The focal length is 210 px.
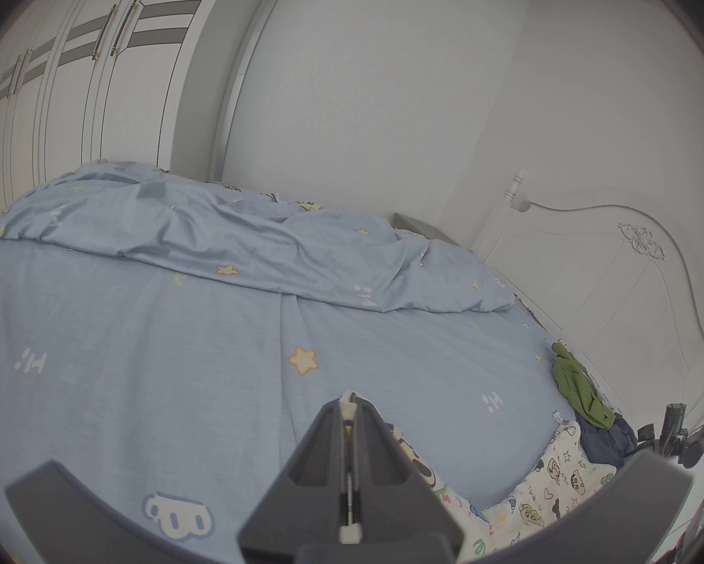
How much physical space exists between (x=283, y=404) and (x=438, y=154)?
1.63 m

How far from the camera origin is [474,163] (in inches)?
50.82

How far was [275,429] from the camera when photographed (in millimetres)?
161

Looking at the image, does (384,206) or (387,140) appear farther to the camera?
(384,206)

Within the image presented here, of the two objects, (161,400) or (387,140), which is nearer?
(161,400)

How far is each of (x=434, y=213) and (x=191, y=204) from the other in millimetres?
1597

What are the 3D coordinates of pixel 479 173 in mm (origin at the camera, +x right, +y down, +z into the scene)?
(865, -738, 1241)

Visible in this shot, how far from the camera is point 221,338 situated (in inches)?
8.54

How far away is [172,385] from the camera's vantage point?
150 millimetres

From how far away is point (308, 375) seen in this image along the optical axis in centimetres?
22.3

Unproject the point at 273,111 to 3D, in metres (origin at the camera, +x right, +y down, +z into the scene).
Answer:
(-0.416, -0.927, 0.940)

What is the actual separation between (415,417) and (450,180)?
1.65m

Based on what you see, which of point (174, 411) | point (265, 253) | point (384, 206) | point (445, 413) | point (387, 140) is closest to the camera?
point (174, 411)

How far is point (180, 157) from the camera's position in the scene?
0.62 metres

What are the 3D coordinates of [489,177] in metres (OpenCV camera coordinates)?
(0.886, -0.675, 1.165)

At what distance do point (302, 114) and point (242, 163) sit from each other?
0.43 m

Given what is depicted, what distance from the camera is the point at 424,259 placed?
0.55 meters

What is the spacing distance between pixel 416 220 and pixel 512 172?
72.0cm

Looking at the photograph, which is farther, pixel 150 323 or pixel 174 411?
pixel 150 323

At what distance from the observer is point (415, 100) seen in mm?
1064

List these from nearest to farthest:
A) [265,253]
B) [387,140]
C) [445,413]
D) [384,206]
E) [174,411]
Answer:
[174,411]
[445,413]
[265,253]
[387,140]
[384,206]

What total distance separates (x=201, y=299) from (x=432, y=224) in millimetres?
1677

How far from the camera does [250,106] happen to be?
885 mm
